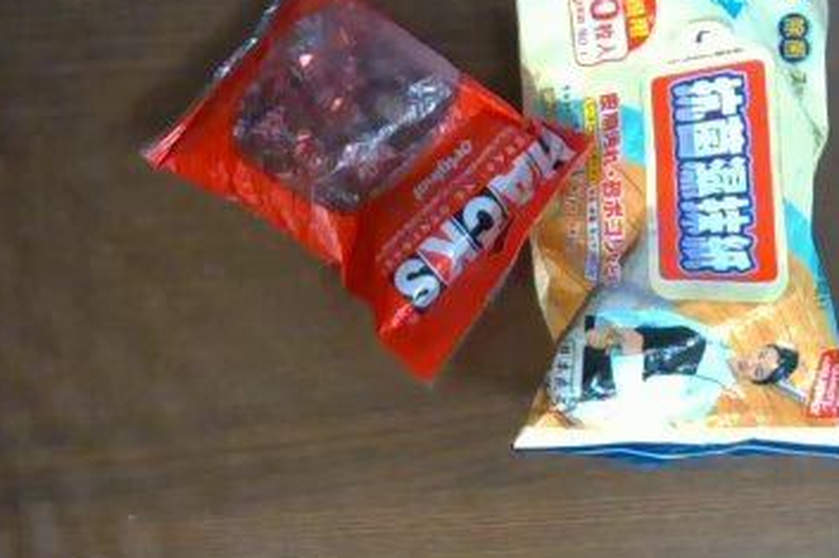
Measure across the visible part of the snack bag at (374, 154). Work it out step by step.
Actual size ≈ 13.7 cm
Edge pixels: (241, 47), (509, 263)
Size in pixels = √((509 - 241)² + (263 - 47)²) = 344 px
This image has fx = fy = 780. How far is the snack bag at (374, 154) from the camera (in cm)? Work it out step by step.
Distance = focal length × actual size / size in pixels = 780 × 13.7 / 344 = 31.1 cm
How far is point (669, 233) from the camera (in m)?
0.291
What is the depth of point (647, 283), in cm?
28.4
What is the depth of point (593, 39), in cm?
30.5
